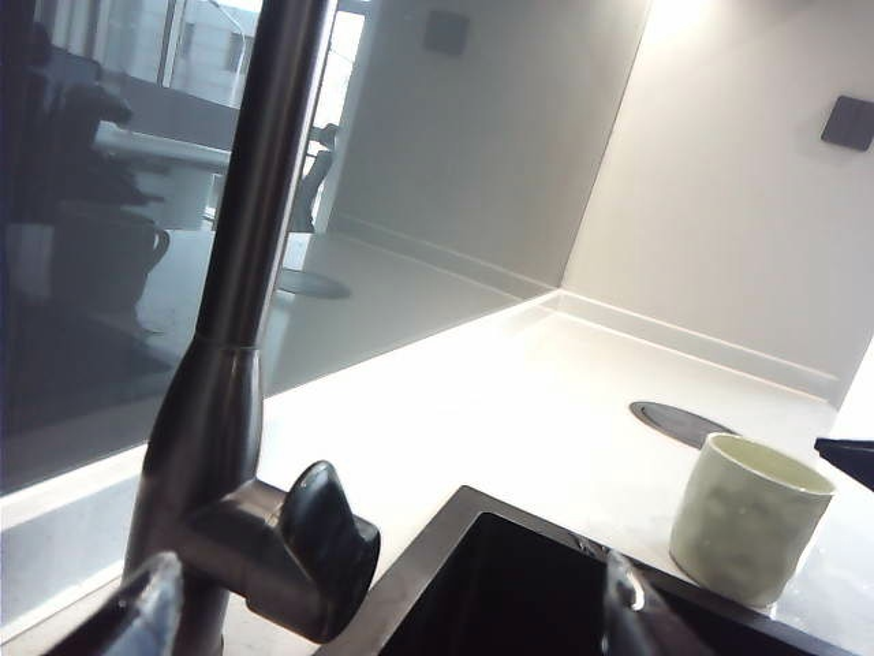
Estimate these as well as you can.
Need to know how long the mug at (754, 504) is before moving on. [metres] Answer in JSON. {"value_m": 0.116}
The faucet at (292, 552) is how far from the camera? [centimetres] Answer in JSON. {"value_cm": 16.3}
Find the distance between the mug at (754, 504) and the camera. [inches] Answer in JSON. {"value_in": 16.5}
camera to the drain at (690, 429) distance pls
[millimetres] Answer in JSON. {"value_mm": 786}
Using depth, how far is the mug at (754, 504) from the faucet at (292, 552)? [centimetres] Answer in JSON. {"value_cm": 35.9}
